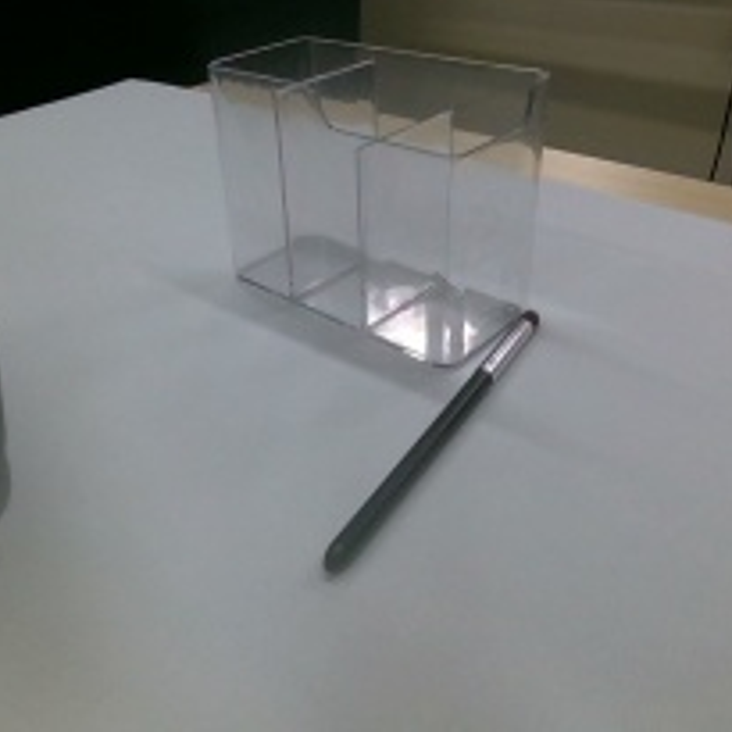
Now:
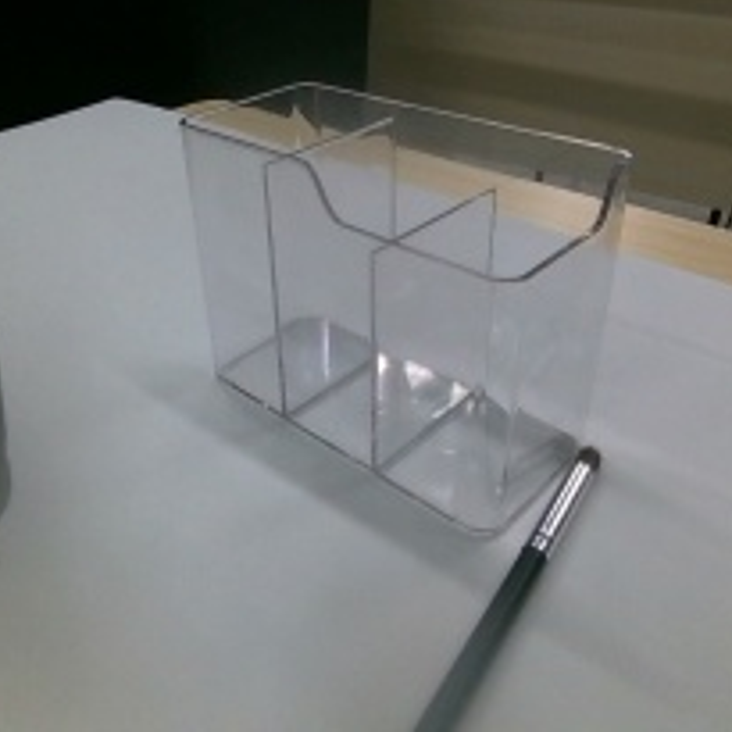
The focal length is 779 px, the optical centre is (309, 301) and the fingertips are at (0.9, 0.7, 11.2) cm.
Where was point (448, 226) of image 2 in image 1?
[418, 136]
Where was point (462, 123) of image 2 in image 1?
[429, 62]
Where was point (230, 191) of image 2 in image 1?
[248, 116]
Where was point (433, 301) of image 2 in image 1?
[406, 182]
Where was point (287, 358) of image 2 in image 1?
[295, 261]
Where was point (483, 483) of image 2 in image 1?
[447, 335]
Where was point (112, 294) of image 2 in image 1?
[144, 227]
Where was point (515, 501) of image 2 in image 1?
[471, 346]
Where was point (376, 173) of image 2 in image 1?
[362, 105]
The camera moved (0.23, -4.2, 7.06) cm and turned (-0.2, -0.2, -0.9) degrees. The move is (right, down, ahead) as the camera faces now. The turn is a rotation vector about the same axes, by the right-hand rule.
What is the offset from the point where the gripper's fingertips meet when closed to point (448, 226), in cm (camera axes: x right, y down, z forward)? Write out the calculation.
Same point in image 1: (418, 136)
Lens distortion: small
With the camera's turn undone = (418, 136) rotated by (0.2, 0.2, 0.9) degrees = (423, 135)
Shift in y = 135 - 226 = -91 px
Pixels from centre = 135 - 301 = -166 px
Depth = (focal length * move down - pixels from centre * move ahead) / shift = (779 * (-4.2) - (-166) * 7.06) / (-91) = (-3271.8 - (-1171.96)) / (-91) = -2099.84 / (-91) = 23.1 cm
Right of the camera = (x - centre x) * depth / focal length = (448 - 309) * 23.1 / 779 = 4.1 cm
Down from the camera = (y - centre y) * depth / focal length = (226 - 301) * 23.1 / 779 = -2.2 cm
Offset = (right, down, depth) - fingertips = (4.1, -2.2, 23.1) - (0.9, 0.7, 11.2) = (3.2, -2.9, 11.9) cm
Between the fingers? no
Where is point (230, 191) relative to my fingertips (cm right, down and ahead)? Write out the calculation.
Same point in image 1: (248, 116)
Lens distortion: small
With the camera's turn undone = (248, 116) rotated by (0.2, 0.2, 0.9) degrees = (254, 112)
Shift in y = 112 - 191 = -79 px
Pixels from centre = 112 - 301 = -189 px
Depth = (focal length * move down - pixels from centre * move ahead) / shift = (779 * (-4.2) - (-189) * 7.06) / (-79) = (-3271.8 - (-1334.34)) / (-79) = -1937.46 / (-79) = 24.5 cm
Right of the camera = (x - centre x) * depth / focal length = (230 - 309) * 24.5 / 779 = -2.5 cm
Down from the camera = (y - centre y) * depth / focal length = (191 - 301) * 24.5 / 779 = -3.5 cm
Offset = (right, down, depth) - fingertips = (-2.5, -3.5, 24.5) - (0.9, 0.7, 11.2) = (-3.4, -4.2, 13.3) cm
Between the fingers? no
